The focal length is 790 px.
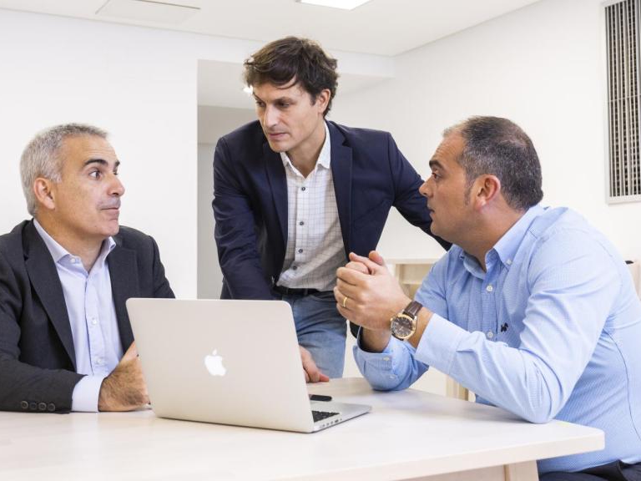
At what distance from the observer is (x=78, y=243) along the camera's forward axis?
2103 millimetres

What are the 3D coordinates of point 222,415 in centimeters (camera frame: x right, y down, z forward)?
(-17, 31, 138)

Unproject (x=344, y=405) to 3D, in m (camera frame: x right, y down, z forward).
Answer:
(0.04, 0.31, 1.50)

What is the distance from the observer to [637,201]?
4261 mm

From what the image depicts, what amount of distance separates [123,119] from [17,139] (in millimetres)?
709

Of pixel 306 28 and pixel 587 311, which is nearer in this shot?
pixel 587 311

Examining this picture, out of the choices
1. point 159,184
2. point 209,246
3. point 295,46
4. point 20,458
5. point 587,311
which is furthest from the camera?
point 209,246

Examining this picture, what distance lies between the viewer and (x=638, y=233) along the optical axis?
168 inches

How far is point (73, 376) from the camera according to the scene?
1.60 metres

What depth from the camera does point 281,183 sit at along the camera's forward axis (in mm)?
2478

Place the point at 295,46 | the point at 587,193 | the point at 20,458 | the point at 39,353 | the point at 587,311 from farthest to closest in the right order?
1. the point at 587,193
2. the point at 295,46
3. the point at 39,353
4. the point at 587,311
5. the point at 20,458

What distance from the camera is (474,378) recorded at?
143 cm

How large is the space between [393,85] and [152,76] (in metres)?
1.95

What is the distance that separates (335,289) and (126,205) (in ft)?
13.2

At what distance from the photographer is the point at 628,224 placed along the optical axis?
4.32m

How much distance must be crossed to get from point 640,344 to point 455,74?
4304mm

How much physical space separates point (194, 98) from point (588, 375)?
451 cm

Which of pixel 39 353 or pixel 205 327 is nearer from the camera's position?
pixel 205 327

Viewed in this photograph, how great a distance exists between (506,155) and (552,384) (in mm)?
597

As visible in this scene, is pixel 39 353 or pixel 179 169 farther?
pixel 179 169

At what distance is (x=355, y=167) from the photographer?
250 cm

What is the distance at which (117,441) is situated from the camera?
1.27m

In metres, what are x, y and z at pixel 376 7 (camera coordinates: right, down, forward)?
(0.36, -1.49, 5.09)
